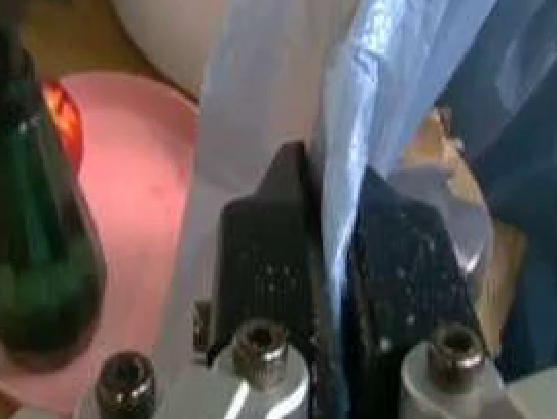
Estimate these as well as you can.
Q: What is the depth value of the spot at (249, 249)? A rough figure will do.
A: Approx. 11 centimeters
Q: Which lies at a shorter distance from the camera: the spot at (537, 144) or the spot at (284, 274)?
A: The spot at (284, 274)
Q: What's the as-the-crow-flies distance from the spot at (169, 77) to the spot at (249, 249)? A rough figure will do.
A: Approx. 47 centimeters
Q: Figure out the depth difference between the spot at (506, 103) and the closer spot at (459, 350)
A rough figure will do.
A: Approx. 14 centimeters
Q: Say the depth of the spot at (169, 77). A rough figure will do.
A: Approx. 56 centimeters
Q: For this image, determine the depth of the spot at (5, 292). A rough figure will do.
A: Approx. 39 centimeters
